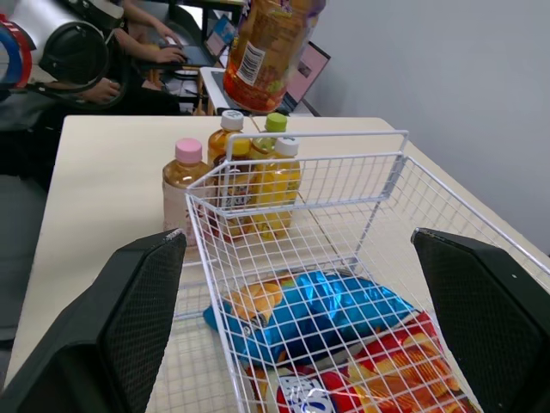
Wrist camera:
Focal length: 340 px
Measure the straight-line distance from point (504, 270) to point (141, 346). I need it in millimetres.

That's roughly 77 mm.

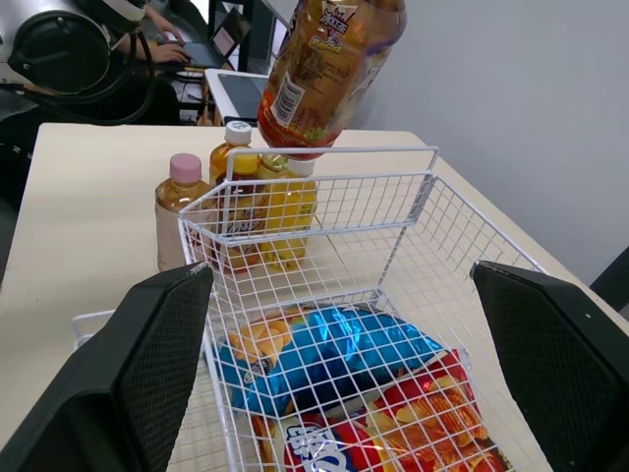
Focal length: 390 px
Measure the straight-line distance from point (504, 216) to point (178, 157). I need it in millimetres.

That's roughly 630 mm.

